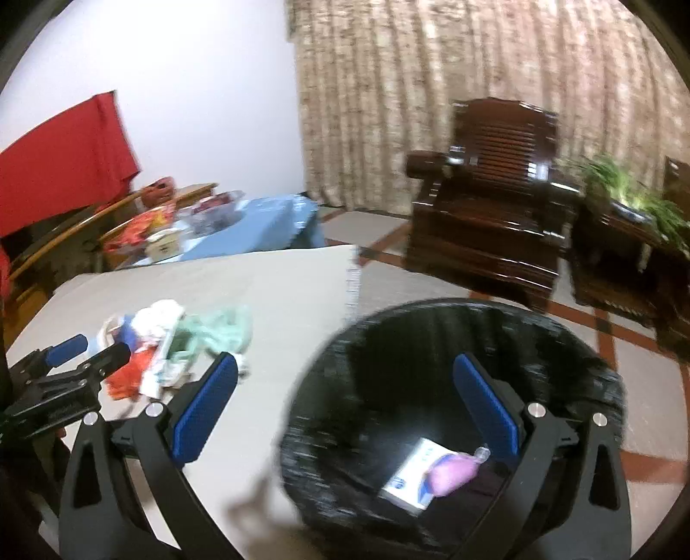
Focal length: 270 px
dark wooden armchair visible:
yes
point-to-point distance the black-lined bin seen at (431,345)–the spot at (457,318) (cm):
5.0
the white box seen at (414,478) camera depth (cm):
20.6
